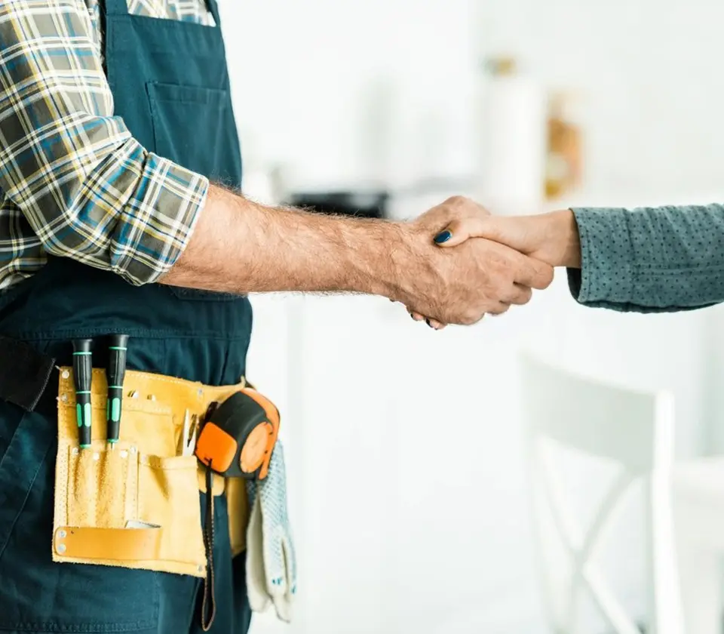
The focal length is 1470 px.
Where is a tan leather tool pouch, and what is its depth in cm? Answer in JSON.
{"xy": [134, 480], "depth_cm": 151.3}
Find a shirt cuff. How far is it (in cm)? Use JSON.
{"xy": [157, 220], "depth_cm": 141.0}
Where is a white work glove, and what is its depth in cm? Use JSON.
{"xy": [271, 542], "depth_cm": 168.7}
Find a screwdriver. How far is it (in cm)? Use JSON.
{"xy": [115, 386], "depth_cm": 149.2}
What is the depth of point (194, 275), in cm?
146.8
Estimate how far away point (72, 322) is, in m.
1.509
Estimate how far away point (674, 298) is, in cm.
172.6
